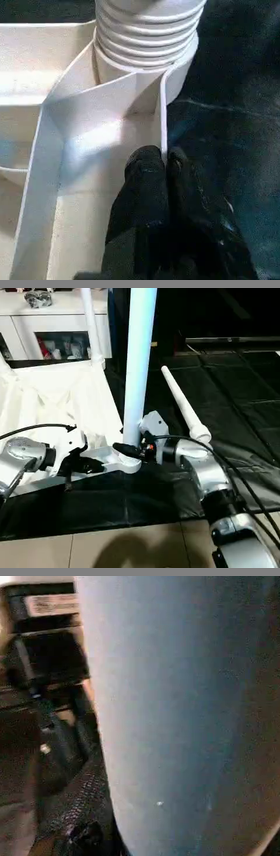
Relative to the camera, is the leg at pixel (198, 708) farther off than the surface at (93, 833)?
no
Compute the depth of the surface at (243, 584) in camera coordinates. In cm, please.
3.2 centimetres
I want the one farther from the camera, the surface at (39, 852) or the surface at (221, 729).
the surface at (39, 852)
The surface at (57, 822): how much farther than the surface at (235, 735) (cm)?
2.7 centimetres
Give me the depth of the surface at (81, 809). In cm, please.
7.1 centimetres
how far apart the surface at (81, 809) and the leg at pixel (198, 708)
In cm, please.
4.7 centimetres
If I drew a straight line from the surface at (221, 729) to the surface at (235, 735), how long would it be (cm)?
0.3 centimetres
